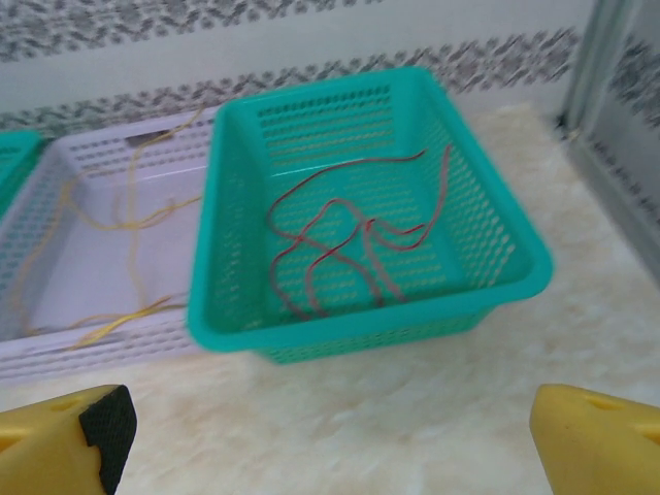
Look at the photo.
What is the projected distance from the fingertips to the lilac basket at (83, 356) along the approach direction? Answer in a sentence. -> The lilac basket at (83, 356) lies ahead of the gripper tips, along the gripper axis, by 215 mm.
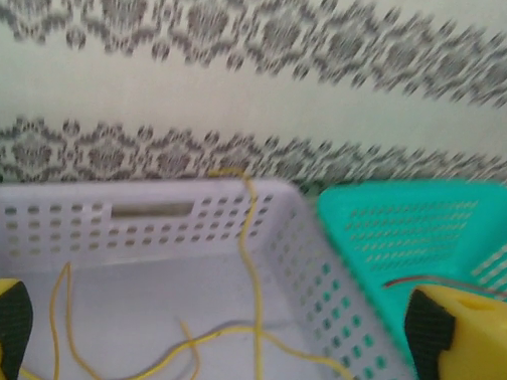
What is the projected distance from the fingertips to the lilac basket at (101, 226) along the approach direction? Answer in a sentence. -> The lilac basket at (101, 226) lies ahead of the gripper tips, along the gripper axis, by 187 mm.
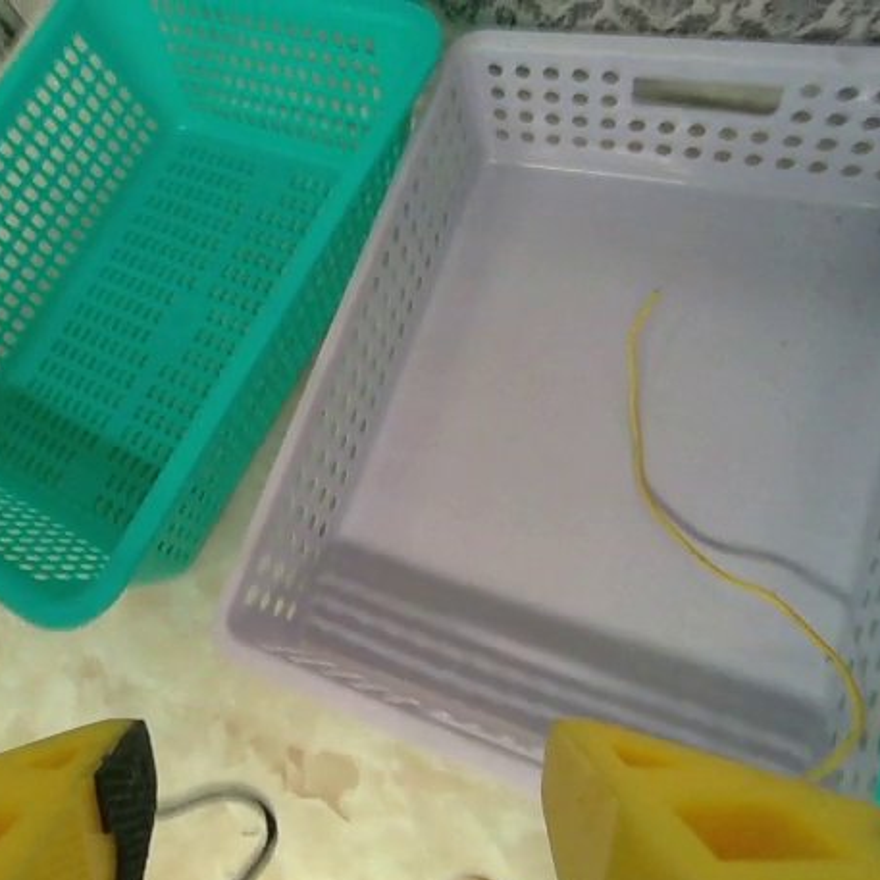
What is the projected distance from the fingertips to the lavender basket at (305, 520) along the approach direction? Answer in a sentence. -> The lavender basket at (305, 520) lies ahead of the gripper tips, along the gripper axis, by 252 mm.
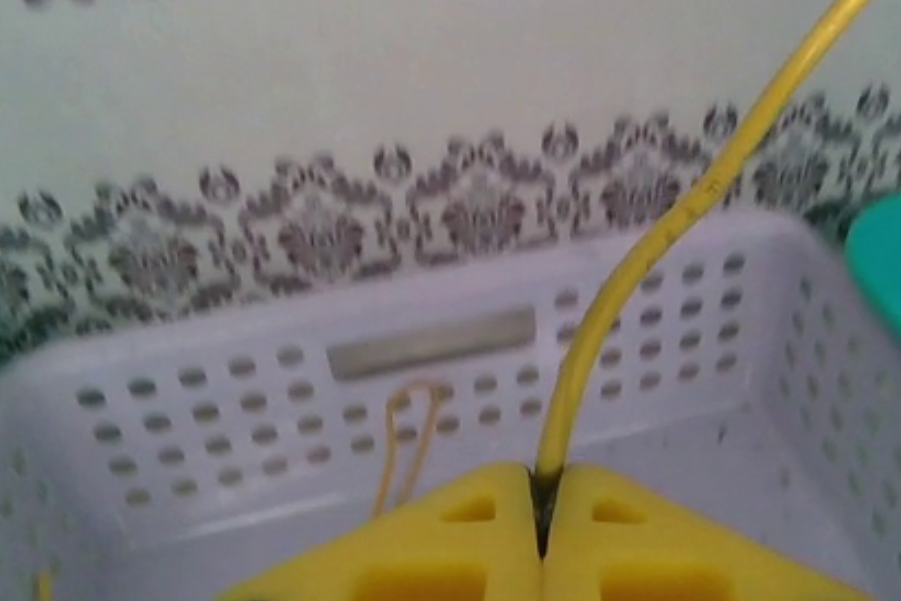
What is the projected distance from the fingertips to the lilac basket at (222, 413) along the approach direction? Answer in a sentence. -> The lilac basket at (222, 413) lies ahead of the gripper tips, along the gripper axis, by 144 mm.
